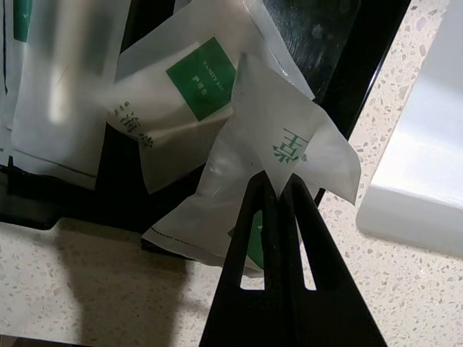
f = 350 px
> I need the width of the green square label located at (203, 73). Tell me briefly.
It's about 2.8 cm across.
